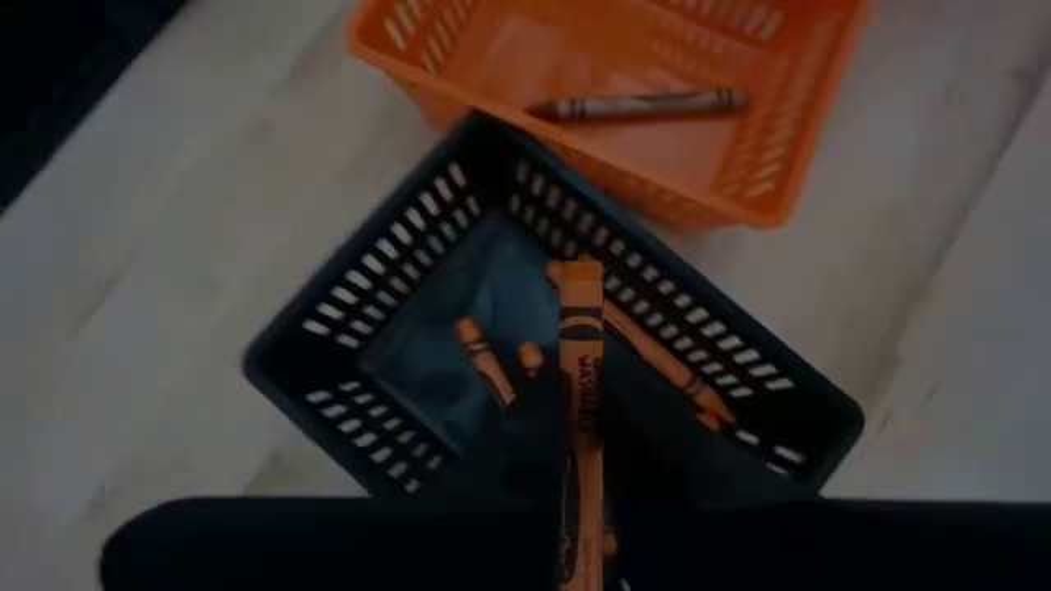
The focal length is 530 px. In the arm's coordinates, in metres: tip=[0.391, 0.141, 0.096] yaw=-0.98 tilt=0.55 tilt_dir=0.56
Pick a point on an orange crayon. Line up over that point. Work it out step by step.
Orange crayon: at (573, 355)
Spot straight below the gripper: (553, 394)
Error right in the image ≈ -0.003 m
Error up in the image ≈ 0.007 m
Image right, in the arm's axes = (cos(yaw), sin(yaw)) = (cos(-0.98), sin(-0.98)) = (0.557, -0.830)
Image up, in the arm's axes = (-sin(yaw), cos(yaw)) = (0.830, 0.557)
Move = error right * image right + error up * image up = -0.003 * (0.557, -0.830) + 0.007 * (0.830, 0.557) = (0.004, 0.006) m
Target = tip + move = (0.391, 0.141) + (0.004, 0.006) = (0.395, 0.147) m
Distance to move = sqrt(0.004^2 + 0.006^2) = 0.007 m
Lined up before moving (within 0.02 m)? 0.007 < 0.02, so yes
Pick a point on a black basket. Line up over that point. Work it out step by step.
Black basket: at (344, 355)
Spot straight below the gripper: (553, 394)
Error right in the image ≈ -0.078 m
Error up in the image ≈ 0.014 m
Image right, in the arm's axes = (cos(yaw), sin(yaw)) = (cos(-0.98), sin(-0.98)) = (0.557, -0.830)
Image up, in the arm's axes = (-sin(yaw), cos(yaw)) = (0.830, 0.557)
Move = error right * image right + error up * image up = -0.078 * (0.557, -0.830) + 0.014 * (0.830, 0.557) = (-0.032, 0.073) m
Target = tip + move = (0.391, 0.141) + (-0.032, 0.073) = (0.359, 0.214) m
Distance to move = sqrt((-0.032)^2 + 0.073^2) = 0.080 m
Lined up before moving (within 0.02 m)? 0.080 >= 0.02, so no
